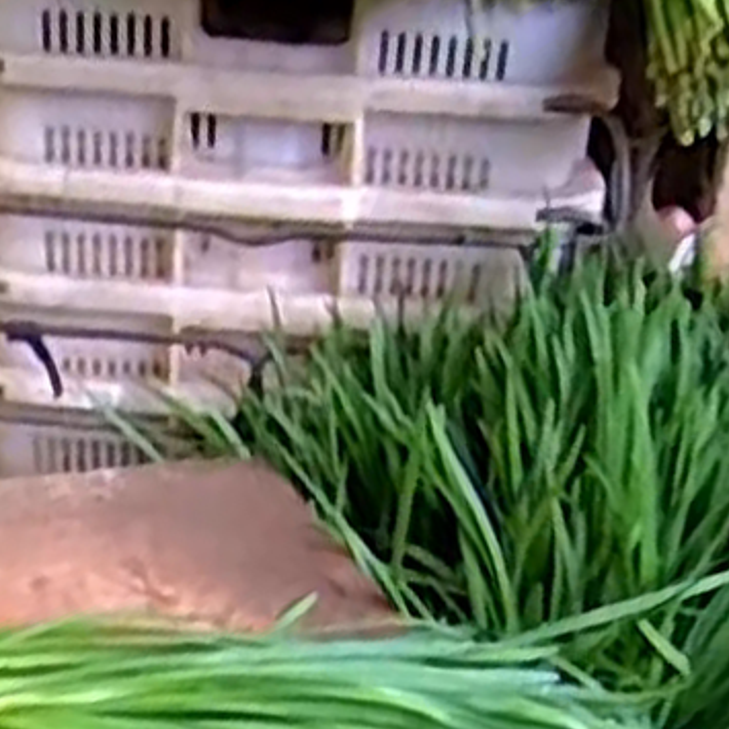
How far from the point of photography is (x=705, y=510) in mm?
874

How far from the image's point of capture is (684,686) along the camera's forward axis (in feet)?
2.609

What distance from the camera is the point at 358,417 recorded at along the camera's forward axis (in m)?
0.943

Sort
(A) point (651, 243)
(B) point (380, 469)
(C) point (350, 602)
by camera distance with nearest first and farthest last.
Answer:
(C) point (350, 602), (B) point (380, 469), (A) point (651, 243)

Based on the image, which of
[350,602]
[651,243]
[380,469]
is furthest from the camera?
[651,243]

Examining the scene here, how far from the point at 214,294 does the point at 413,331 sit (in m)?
0.138

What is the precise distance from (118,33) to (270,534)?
0.338 metres

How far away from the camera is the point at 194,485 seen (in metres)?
0.890

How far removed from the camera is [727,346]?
0.982m

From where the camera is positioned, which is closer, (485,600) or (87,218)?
(485,600)

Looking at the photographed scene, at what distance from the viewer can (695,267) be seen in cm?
102.5

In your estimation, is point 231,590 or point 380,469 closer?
point 231,590

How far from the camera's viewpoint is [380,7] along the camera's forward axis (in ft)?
3.143

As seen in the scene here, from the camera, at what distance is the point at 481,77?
96.9 centimetres

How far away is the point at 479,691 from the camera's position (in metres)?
0.660

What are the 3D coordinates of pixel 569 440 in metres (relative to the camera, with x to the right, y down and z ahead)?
(0.119, 0.044, 0.874)

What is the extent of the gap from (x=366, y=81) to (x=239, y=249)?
0.473 ft

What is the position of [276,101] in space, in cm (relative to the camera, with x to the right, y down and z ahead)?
(-5.9, -17.3, 98.8)

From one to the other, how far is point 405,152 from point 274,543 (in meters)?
0.296

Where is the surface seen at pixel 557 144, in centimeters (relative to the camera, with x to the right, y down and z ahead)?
(13.2, -15.1, 104.5)

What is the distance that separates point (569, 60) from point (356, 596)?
420 mm

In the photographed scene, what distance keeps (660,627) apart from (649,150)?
39.4 cm

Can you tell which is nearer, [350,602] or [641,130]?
[350,602]
